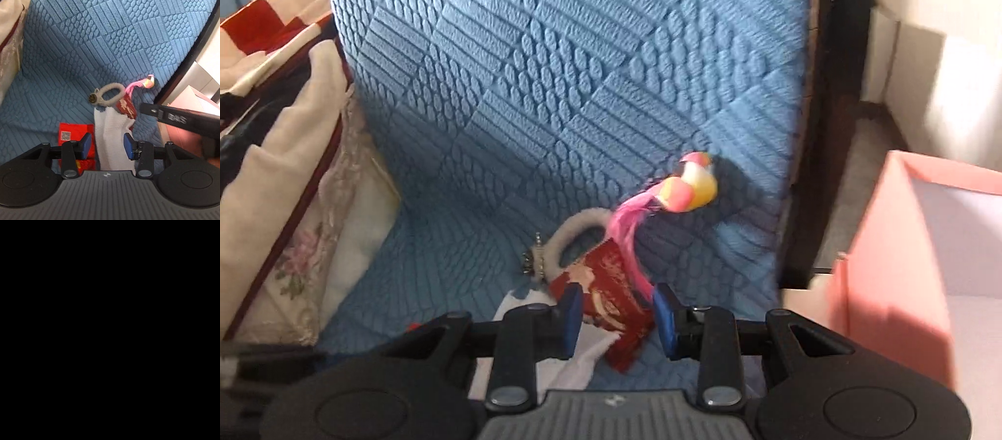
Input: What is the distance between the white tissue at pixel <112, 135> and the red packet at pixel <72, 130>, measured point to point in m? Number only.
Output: 0.067
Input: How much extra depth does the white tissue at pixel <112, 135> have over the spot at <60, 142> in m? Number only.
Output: 0.035
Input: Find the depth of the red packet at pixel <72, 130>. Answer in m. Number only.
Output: 0.189
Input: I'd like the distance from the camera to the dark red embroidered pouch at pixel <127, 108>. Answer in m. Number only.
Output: 0.260
